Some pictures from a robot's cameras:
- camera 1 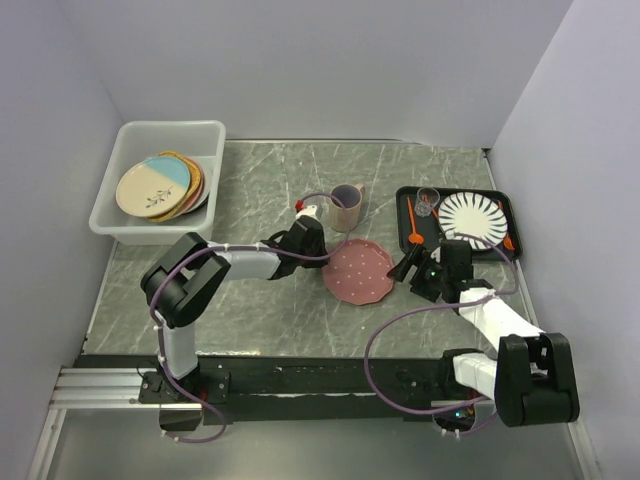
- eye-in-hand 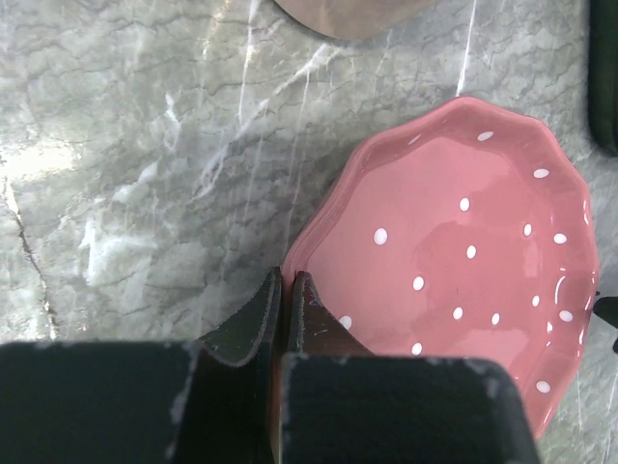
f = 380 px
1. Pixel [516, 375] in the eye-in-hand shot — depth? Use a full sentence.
Pixel [516, 375] in the eye-in-hand shot has a depth from the camera of 219 millimeters.
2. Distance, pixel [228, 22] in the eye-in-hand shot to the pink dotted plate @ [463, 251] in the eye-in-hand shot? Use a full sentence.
distance from pixel [228, 22] in the eye-in-hand shot to the pink dotted plate @ [463, 251] in the eye-in-hand shot is roughly 147 millimeters
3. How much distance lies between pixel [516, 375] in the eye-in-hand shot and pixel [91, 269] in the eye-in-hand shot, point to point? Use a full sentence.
The distance from pixel [516, 375] in the eye-in-hand shot to pixel [91, 269] in the eye-in-hand shot is 227 millimeters.
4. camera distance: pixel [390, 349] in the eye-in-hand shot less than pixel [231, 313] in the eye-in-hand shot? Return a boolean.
false
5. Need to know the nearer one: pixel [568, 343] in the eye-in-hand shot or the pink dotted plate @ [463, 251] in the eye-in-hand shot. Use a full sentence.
Between pixel [568, 343] in the eye-in-hand shot and the pink dotted plate @ [463, 251] in the eye-in-hand shot, the one more in the foreground is the pink dotted plate @ [463, 251] in the eye-in-hand shot.
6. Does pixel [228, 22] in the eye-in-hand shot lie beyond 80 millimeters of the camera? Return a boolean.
true
